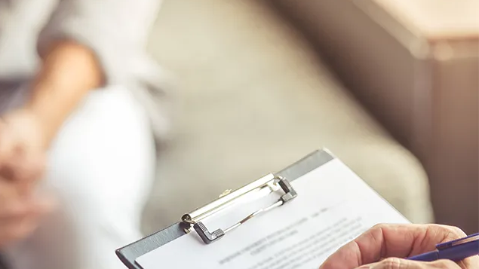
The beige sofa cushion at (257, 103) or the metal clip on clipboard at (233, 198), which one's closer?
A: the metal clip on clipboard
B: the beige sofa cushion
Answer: A
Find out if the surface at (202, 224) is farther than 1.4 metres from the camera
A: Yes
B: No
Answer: B
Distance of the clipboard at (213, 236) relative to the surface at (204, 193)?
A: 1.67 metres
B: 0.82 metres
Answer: B
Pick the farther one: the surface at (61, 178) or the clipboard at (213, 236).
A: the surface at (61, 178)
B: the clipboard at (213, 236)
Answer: A
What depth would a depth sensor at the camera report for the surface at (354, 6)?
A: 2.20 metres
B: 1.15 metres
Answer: A
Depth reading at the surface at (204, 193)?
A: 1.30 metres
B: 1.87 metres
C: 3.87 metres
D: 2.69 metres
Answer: B
